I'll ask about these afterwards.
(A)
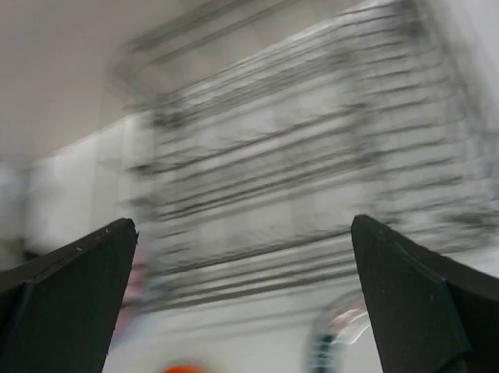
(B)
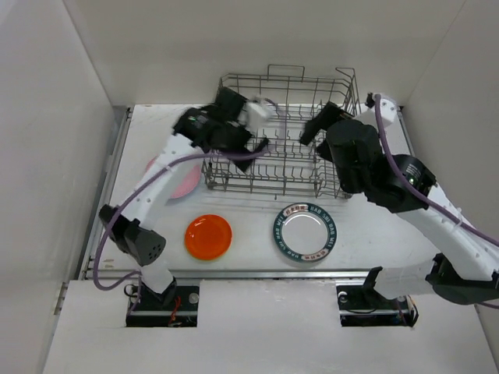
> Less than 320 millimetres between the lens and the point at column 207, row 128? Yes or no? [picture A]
No.
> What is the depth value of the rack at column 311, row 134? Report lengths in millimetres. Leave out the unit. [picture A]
602
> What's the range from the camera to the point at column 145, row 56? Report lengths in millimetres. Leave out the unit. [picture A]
710
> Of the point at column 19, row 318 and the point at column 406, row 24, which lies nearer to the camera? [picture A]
point at column 19, row 318
